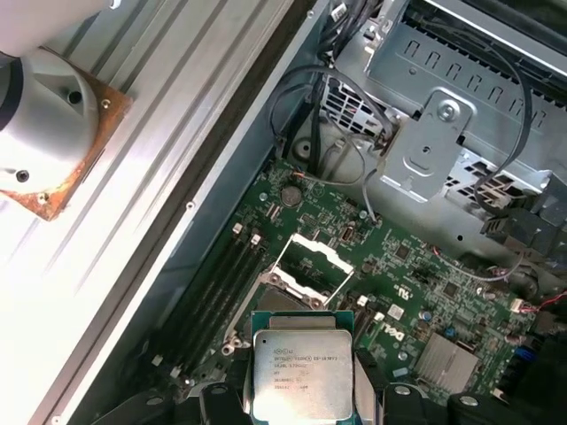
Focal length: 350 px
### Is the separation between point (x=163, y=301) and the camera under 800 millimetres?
yep

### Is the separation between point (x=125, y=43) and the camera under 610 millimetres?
yep

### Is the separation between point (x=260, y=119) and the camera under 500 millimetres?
yep

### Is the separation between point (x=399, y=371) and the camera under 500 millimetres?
yep

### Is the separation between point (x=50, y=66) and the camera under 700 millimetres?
yep

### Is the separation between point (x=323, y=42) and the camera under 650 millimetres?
yep

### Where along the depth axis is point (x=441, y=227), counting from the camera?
362 millimetres or so.

